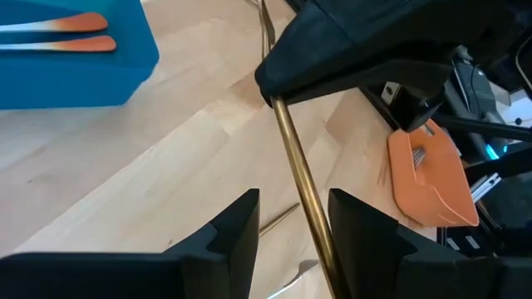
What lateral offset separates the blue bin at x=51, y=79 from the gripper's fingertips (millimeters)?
159 mm left.
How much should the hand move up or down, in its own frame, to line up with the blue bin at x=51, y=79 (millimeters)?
40 mm up.
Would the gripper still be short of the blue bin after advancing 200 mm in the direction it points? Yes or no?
No.
